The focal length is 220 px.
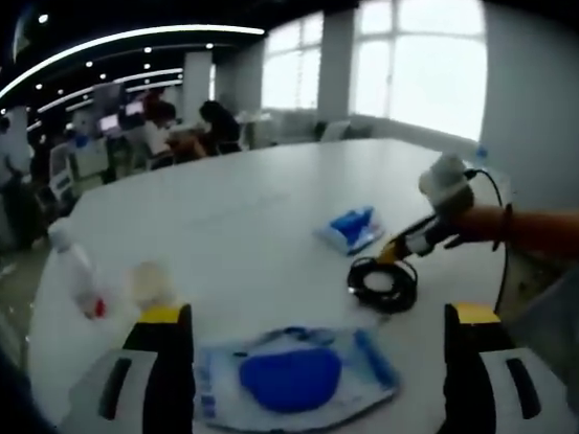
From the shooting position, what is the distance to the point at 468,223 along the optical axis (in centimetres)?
22.1

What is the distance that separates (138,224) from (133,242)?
0.277 feet

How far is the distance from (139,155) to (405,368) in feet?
9.450

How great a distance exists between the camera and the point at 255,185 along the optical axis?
69.3cm

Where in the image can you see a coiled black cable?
(383,281)

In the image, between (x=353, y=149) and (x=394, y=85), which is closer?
(x=353, y=149)

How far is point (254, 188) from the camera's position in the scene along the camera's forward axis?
0.673 m

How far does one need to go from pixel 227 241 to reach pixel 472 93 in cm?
246.9

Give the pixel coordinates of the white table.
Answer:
(255, 192)

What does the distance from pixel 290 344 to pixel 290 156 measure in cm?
93.7

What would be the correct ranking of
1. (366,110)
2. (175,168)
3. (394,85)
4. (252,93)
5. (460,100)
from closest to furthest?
(175,168), (460,100), (394,85), (366,110), (252,93)

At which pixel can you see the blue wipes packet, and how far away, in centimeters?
(352,229), 43.0 centimeters

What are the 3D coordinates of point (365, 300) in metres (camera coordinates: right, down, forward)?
(0.106, 0.120, 0.286)

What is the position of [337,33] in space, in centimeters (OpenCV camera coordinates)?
(59.9, -266.5, 236.5)

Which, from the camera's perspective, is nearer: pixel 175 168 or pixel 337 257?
pixel 337 257

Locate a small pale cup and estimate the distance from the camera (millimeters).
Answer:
[151,281], 218 millimeters

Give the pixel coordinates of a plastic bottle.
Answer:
(78, 276)

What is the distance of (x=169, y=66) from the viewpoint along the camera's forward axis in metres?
4.162

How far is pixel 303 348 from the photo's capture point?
0.736 ft

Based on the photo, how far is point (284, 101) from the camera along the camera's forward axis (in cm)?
377.4

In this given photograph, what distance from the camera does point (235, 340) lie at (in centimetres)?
23.7

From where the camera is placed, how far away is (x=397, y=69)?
1.993m
